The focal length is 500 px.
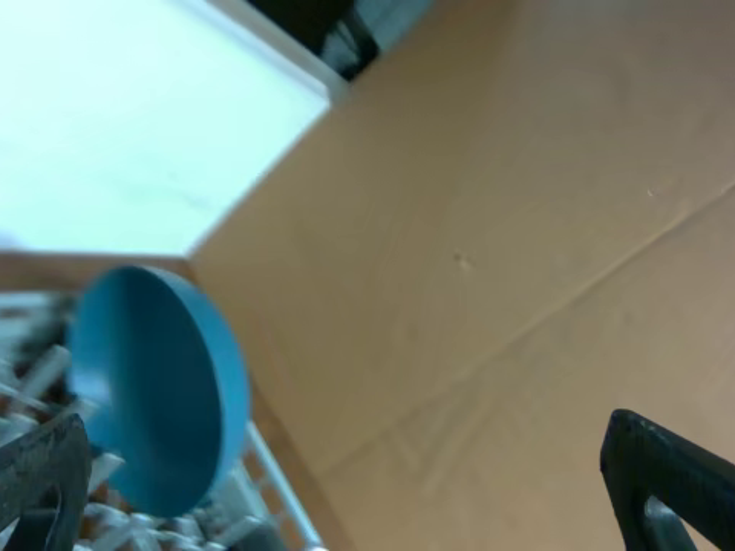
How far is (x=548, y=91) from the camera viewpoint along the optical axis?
591 mm

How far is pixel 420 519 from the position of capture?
2.145 ft

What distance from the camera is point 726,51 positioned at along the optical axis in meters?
0.521

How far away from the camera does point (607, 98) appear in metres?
0.566

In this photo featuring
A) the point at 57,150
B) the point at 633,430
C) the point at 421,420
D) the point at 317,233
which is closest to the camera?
the point at 633,430

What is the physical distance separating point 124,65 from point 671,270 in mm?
600

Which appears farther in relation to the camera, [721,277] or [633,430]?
[721,277]

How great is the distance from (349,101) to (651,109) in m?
0.372

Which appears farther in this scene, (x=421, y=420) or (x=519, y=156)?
(x=421, y=420)

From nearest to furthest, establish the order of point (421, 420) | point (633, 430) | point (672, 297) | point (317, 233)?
point (633, 430)
point (672, 297)
point (421, 420)
point (317, 233)

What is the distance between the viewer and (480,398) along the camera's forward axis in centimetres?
62.3

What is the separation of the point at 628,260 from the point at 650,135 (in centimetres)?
13.8

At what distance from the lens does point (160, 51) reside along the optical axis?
1.590 ft

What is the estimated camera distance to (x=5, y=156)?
46.2cm

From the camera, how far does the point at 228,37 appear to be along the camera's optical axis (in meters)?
0.527

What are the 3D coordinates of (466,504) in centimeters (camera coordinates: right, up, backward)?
(12.4, -28.8, -63.0)

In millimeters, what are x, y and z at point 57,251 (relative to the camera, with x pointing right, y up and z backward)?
(-397, 30, -617)

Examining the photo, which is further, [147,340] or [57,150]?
[57,150]

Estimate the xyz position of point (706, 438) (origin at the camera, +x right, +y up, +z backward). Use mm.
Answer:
(354, -171, -530)

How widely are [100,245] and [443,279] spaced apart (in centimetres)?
46.1

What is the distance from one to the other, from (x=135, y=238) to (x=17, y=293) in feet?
0.594

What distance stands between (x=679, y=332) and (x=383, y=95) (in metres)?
0.457

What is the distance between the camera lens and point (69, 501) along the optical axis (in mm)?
86
